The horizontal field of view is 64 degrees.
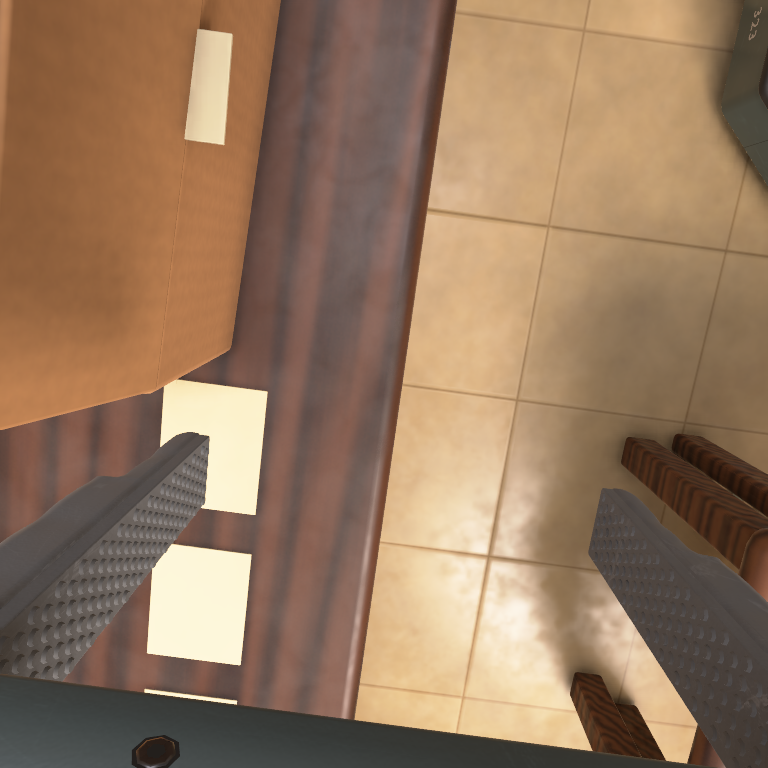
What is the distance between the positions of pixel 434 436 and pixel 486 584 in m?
0.335

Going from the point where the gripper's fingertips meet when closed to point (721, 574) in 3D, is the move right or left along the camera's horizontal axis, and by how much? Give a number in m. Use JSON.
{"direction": "right", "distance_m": 0.075}

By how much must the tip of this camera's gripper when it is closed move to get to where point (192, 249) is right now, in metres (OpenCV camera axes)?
(-0.096, -0.100, 0.087)

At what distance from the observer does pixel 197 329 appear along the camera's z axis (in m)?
0.324

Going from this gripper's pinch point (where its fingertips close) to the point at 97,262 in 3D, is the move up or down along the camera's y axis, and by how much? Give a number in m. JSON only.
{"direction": "up", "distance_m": 0.080}

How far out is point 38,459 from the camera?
43.1cm

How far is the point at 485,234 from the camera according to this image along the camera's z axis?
1.133 meters

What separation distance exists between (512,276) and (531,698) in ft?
2.932

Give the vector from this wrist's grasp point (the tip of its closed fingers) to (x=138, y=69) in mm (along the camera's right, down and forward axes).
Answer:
(-92, -148, 13)

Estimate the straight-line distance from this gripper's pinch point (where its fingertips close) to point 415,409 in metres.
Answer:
0.997

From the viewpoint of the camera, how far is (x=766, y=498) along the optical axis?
0.897 meters

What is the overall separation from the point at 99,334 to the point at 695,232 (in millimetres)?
1151

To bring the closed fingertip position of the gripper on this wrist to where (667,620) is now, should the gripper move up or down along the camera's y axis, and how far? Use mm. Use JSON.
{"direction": "down", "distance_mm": 20}

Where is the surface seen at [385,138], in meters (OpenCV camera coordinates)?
(0.001, -0.153, 0.385)

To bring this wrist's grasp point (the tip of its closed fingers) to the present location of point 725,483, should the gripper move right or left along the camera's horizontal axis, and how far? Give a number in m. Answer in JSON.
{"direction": "right", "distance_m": 0.549}

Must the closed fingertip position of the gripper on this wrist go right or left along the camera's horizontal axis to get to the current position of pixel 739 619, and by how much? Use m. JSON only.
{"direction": "right", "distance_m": 0.068}

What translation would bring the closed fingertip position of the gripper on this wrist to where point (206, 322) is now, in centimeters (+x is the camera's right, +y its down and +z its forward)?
(-10.3, -7.1, 13.3)

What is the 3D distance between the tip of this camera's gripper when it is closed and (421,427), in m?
1.006

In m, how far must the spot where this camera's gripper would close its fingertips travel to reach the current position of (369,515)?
0.238

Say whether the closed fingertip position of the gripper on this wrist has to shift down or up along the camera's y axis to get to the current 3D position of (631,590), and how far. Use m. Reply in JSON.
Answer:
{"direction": "down", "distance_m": 0.020}
